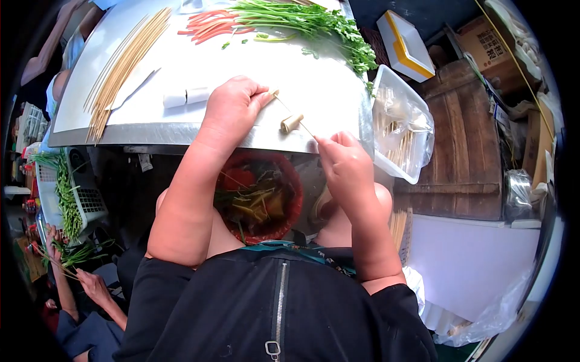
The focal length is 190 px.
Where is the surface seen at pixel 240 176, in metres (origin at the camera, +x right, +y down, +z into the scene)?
(-0.128, 0.004, 0.504)

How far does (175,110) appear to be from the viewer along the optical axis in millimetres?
256

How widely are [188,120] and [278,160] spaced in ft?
1.035

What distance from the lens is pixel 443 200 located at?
63.7cm

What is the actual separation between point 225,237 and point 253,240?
0.166 metres

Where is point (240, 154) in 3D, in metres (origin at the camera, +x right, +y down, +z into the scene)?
(-0.135, -0.059, 0.526)

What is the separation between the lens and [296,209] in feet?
1.782

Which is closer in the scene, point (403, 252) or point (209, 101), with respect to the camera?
point (209, 101)

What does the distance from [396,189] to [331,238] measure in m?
0.697

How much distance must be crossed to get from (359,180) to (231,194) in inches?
15.41

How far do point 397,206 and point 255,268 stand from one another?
93.3cm

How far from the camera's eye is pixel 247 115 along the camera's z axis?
22.5 centimetres

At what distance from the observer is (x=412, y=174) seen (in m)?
0.508

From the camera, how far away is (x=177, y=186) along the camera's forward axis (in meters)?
0.210

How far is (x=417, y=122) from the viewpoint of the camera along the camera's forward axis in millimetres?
426

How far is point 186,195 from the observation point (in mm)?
207

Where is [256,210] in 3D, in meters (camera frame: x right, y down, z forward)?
(-0.095, 0.110, 0.567)

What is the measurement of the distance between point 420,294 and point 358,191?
0.755 meters

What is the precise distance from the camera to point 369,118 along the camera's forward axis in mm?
337
